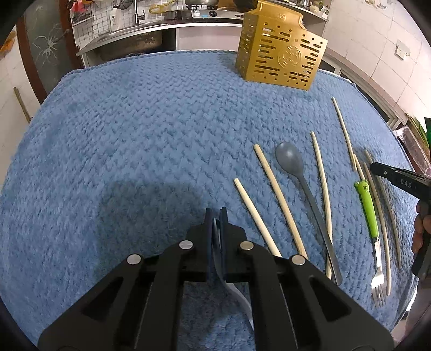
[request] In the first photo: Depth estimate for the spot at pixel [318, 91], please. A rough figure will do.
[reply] Roughly 295 millimeters.
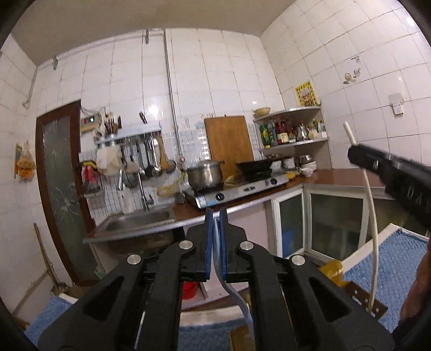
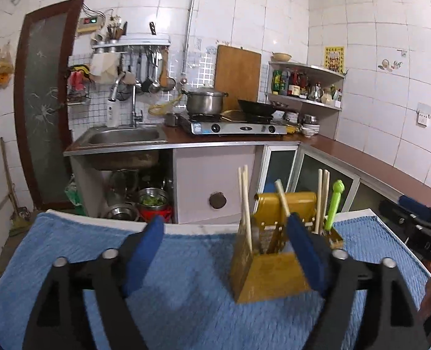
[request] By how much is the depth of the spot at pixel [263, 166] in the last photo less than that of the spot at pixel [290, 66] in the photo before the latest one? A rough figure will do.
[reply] 269 millimeters.
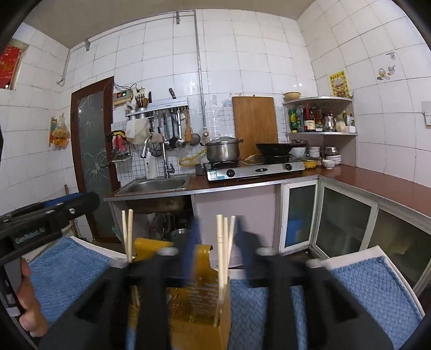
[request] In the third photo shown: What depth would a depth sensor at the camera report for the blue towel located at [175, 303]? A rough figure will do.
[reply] Roughly 248 millimeters.
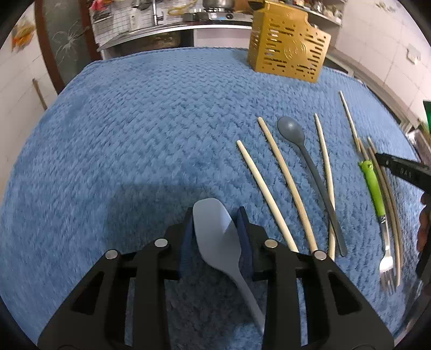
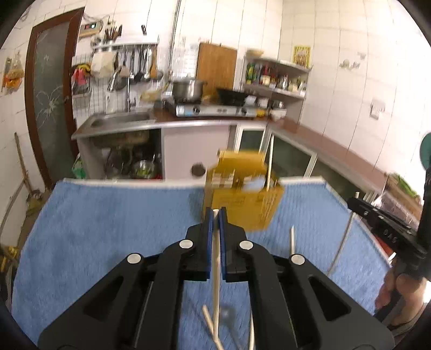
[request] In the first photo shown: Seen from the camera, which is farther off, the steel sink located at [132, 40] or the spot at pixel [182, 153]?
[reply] The steel sink located at [132, 40].
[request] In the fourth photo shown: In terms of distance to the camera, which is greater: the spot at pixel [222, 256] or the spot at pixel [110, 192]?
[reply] The spot at pixel [110, 192].
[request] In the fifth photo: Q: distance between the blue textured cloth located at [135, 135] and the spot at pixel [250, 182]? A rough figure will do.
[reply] Roughly 135 millimeters.
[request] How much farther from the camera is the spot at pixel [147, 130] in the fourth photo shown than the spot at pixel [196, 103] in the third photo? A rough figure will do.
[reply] 220 millimeters.
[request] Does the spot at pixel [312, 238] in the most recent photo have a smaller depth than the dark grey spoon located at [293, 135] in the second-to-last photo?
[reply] No.
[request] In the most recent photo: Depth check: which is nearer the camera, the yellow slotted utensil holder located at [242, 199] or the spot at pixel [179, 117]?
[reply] The yellow slotted utensil holder located at [242, 199].
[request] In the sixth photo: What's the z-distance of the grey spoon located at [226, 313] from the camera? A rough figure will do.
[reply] Roughly 195 millimeters.
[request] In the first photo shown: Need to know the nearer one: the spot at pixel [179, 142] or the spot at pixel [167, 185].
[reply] The spot at pixel [167, 185].
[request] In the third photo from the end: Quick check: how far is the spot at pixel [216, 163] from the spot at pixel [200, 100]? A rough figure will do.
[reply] Roughly 657 millimeters.
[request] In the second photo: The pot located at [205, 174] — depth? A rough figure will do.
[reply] Roughly 1084 millimeters.
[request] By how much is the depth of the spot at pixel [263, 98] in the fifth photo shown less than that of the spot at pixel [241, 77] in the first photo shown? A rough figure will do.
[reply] 54 millimeters.
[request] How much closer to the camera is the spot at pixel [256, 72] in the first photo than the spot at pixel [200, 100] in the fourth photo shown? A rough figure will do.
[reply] 1159 millimeters.
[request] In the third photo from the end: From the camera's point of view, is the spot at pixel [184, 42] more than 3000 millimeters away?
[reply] No.
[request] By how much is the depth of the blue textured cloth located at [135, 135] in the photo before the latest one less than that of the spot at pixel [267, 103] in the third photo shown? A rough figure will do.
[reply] 1538 millimeters.
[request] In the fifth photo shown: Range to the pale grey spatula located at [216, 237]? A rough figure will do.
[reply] Roughly 111 millimeters.
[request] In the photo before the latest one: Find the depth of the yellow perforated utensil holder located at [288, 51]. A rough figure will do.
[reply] Roughly 233 millimeters.
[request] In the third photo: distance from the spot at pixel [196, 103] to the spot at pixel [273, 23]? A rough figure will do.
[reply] Roughly 1256 millimeters.
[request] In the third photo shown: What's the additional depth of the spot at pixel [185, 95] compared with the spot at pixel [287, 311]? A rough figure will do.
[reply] Roughly 1161 millimeters.
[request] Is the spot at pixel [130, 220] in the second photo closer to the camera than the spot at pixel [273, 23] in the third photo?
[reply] Yes.
